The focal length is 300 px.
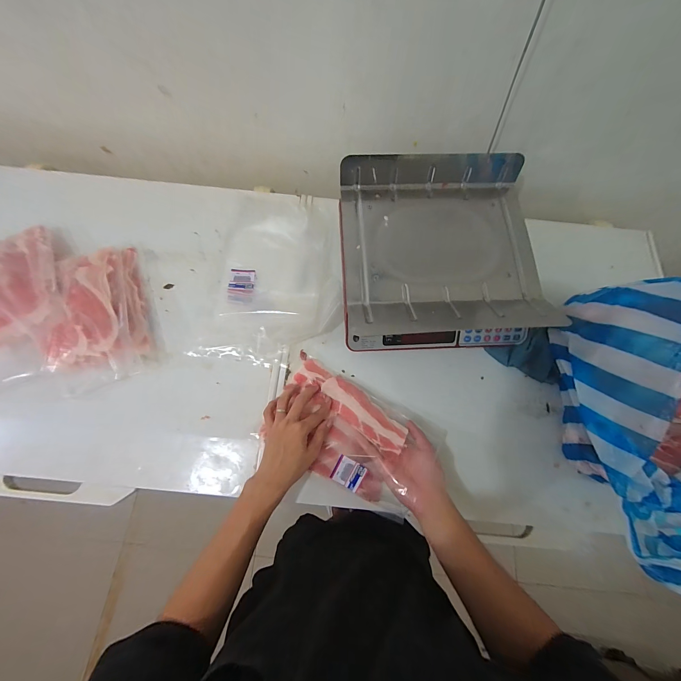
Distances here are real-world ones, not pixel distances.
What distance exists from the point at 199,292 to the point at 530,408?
709mm

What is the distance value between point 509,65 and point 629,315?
0.430 m

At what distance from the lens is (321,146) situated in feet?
2.156

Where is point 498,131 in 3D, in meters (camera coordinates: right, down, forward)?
(0.311, -0.413, 0.583)

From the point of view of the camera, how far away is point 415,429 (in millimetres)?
508

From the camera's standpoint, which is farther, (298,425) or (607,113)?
(607,113)

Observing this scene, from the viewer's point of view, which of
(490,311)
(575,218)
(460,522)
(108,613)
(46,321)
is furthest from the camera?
(108,613)

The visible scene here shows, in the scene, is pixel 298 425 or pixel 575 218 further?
pixel 575 218

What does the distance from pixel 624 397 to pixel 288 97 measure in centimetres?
77.2

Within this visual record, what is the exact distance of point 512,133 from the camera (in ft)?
1.929

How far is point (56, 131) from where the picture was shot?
0.728 m

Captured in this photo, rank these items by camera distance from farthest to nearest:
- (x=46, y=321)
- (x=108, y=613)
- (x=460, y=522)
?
1. (x=108, y=613)
2. (x=46, y=321)
3. (x=460, y=522)

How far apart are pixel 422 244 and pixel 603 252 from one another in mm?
487

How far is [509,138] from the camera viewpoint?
597mm

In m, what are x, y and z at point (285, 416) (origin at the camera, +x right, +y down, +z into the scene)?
(-0.093, 0.129, 0.503)

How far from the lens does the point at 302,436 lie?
474mm

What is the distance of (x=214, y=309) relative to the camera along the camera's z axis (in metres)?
0.601

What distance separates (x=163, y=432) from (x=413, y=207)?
65.0cm

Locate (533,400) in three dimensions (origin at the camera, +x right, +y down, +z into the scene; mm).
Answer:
(379, 119, 581)

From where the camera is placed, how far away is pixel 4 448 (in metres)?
0.532

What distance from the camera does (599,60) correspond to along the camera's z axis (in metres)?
0.482

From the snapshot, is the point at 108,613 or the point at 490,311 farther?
the point at 108,613

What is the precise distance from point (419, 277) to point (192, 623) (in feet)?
1.956
